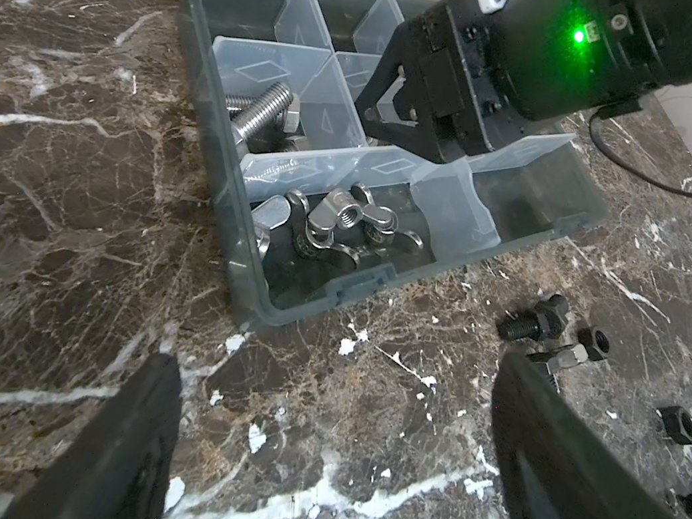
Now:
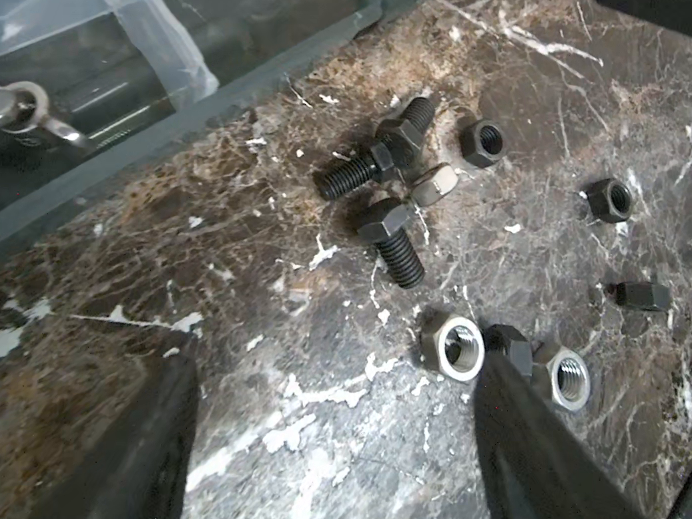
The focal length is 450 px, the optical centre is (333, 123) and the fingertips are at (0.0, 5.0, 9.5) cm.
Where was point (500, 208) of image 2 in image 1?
[603, 395]
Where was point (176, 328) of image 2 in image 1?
[423, 382]
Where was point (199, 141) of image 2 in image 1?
[440, 272]
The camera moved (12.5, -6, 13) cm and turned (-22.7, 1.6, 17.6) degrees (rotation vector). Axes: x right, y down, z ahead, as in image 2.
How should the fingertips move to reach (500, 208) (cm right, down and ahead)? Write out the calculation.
Same point in image 1: (603, 395)
Lens distortion: small
Corrected for the turn = (603, 395) rotated by (22.7, -1.6, -17.6) degrees = (595, 113)
Shift in x = 595 - 500 = 95 px
Pixels from centre = 595 - 333 = 262 px
Depth = (focal length · move right - pixels from centre · move ahead) / shift = (450 · 12.5 - 262 · 13) / 95 = (5625 - 3406) / 95 = 2219 / 95 = 23.4 cm
Right of the camera ≈ 8.6 cm
Down from the camera ≈ 4.1 cm
Offset = (right, down, depth) - fingertips = (8.6, 4.1, 23.4) - (0.0, 5.0, 9.5) = (8.6, -0.9, 13.9) cm
If I closed now, would that point be between the fingertips? no
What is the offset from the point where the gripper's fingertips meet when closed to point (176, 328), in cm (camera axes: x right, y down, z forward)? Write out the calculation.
Same point in image 1: (423, 382)
Lens distortion: small
Corrected for the turn = (423, 382) rotated by (22.7, -1.6, -17.6) degrees = (440, 150)
Shift in x = 440 - 176 = 264 px
Pixels from centre = 440 - 333 = 107 px
Depth = (focal length · move right - pixels from centre · move ahead) / shift = (450 · 12.5 - 107 · 13) / 264 = (5625 - 1391) / 264 = 4234 / 264 = 16.0 cm
Right of the camera ≈ -5.6 cm
Down from the camera ≈ 6.8 cm
Offset = (right, down, depth) - fingertips = (-5.6, 6.8, 16.0) - (0.0, 5.0, 9.5) = (-5.6, 1.8, 6.5) cm
If I closed now, would that point be between the fingertips? no
